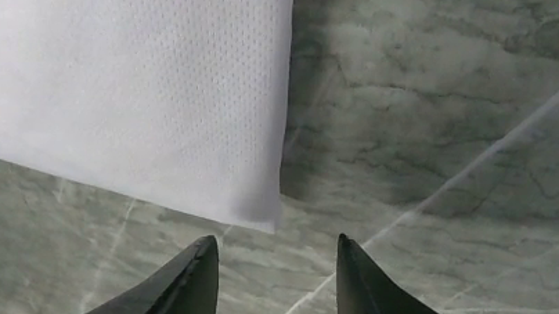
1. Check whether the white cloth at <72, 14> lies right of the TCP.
no
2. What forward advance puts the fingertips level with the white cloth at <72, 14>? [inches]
0.8 in
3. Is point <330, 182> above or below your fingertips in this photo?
above
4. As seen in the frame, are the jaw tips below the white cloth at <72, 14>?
yes
